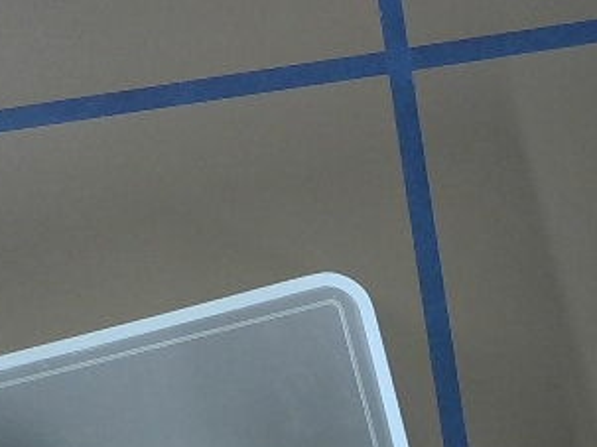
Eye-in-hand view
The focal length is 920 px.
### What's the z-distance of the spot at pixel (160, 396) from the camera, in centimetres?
38.9 cm

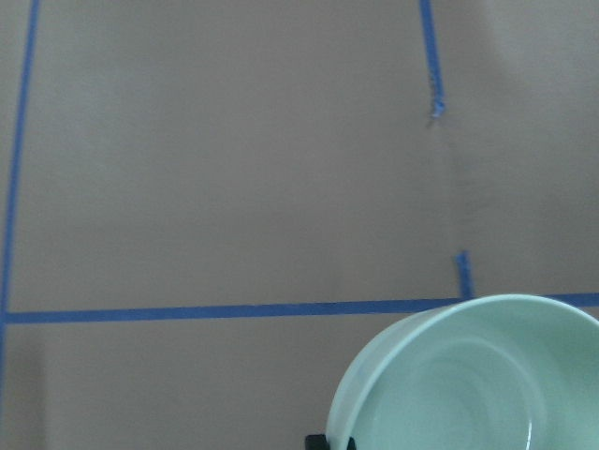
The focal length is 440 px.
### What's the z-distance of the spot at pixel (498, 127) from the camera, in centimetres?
36.0 cm

